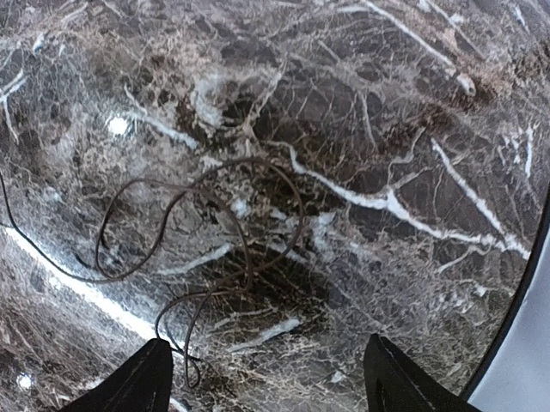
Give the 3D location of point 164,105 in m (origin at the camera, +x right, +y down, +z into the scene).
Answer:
(-0.056, -0.056, 0.148)

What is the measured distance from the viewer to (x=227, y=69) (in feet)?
0.49

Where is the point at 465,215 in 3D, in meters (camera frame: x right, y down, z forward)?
(0.119, 0.006, 0.150)

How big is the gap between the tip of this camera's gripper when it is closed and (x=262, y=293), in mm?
54

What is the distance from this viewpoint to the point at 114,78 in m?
0.15

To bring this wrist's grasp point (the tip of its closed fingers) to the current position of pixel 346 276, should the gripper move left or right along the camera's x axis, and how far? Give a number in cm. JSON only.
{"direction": "right", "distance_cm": 4.1}

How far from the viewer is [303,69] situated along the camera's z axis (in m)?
0.15

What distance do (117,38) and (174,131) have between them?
0.08 metres

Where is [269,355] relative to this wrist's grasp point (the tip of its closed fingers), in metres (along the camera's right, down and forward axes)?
(0.001, 0.029, 0.052)

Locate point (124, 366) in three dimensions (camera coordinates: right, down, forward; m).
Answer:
(-0.041, 0.046, 0.069)

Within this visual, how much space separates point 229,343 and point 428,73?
0.649ft

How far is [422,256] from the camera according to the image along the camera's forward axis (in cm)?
14.9

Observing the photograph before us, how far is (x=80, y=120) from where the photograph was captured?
147 millimetres

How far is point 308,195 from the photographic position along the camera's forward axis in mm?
148

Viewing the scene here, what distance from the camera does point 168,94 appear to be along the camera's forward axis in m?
0.15

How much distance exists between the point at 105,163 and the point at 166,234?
5.4cm

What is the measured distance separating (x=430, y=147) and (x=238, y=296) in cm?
13.6

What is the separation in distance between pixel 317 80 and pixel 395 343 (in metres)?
0.16

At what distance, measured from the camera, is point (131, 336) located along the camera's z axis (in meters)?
0.14

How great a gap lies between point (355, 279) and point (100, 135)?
0.16 m

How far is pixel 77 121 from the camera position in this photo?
14.7 centimetres

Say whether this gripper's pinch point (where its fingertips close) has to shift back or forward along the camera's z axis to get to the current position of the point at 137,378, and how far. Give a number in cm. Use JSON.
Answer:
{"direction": "back", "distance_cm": 2.7}
